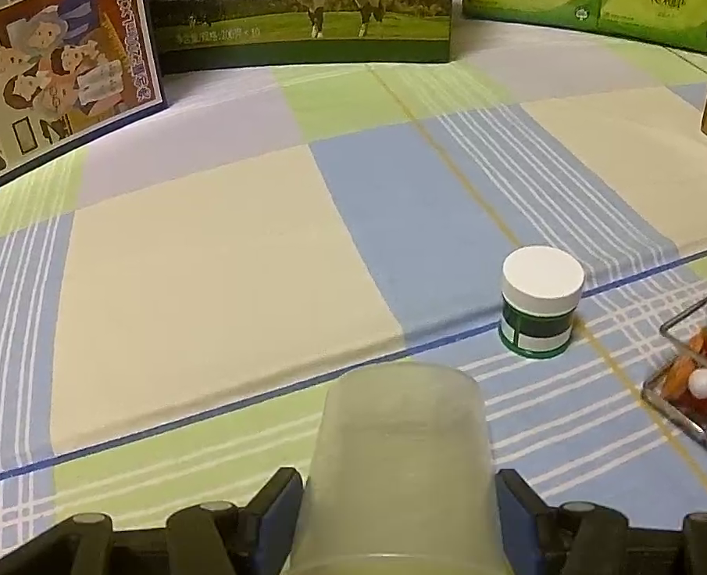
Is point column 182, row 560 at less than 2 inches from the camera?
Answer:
No
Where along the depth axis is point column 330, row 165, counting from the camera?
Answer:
About 12.9 inches
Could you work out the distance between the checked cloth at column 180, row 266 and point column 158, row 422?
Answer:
About 3.5 inches
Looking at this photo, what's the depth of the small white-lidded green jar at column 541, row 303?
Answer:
About 7.9 inches
